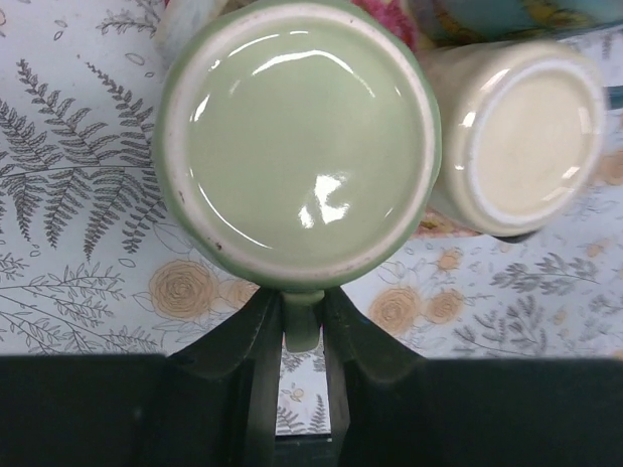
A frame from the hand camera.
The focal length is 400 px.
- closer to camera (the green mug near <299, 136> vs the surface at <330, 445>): the surface at <330, 445>
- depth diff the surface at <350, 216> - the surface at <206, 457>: 0.062 m
